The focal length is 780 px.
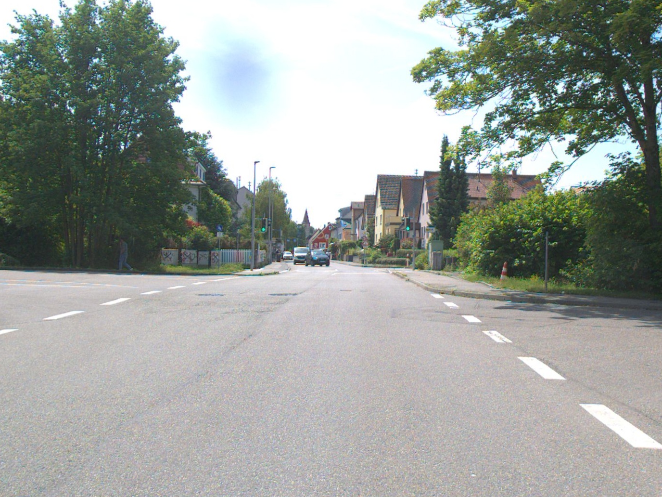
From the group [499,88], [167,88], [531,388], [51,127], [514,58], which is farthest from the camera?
[167,88]

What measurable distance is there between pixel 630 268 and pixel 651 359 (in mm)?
10766

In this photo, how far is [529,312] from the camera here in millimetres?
17334

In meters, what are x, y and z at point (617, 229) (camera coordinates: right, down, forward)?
(8.17, -0.50, 21.73)

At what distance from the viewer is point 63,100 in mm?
43782

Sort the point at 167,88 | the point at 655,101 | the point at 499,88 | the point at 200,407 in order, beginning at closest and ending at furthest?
1. the point at 200,407
2. the point at 655,101
3. the point at 499,88
4. the point at 167,88

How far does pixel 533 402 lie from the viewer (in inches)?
295

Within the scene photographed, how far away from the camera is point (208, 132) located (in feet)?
145

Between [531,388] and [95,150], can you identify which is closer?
[531,388]

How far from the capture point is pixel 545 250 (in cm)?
2780

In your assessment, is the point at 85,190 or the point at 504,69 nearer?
the point at 504,69

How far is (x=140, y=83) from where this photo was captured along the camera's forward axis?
137ft

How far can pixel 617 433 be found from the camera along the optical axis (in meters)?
6.19

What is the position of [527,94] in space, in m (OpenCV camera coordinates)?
(5.35, -4.01, 20.87)

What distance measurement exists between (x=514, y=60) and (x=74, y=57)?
28.5m

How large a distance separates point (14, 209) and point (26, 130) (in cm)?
518

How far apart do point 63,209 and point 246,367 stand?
34986 mm

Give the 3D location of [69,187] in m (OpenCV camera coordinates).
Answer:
(-14.00, -3.12, 42.71)

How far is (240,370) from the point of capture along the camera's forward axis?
912 cm

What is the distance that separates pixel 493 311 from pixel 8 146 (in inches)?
1275

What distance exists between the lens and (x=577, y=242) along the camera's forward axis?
27.7m

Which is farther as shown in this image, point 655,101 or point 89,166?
point 89,166

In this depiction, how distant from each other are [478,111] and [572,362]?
46.0ft
